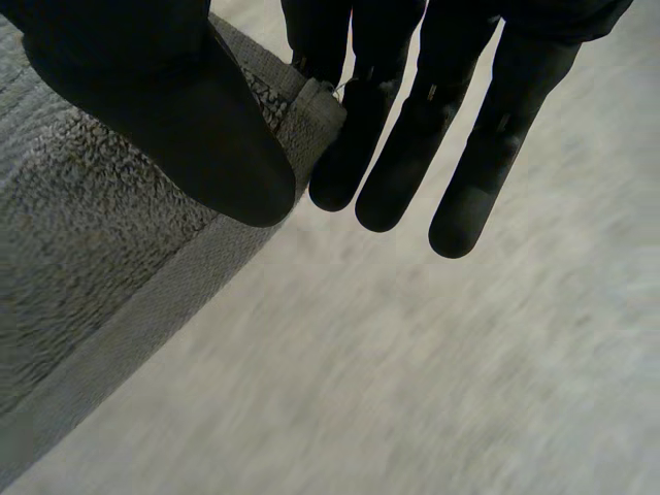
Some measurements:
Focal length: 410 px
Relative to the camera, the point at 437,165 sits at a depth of 25.0 inches.
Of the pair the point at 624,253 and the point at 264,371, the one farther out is the point at 624,253.
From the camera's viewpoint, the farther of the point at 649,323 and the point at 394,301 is the point at 649,323.
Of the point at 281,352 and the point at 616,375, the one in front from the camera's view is the point at 281,352.
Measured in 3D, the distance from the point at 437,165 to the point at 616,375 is 17.4 inches.
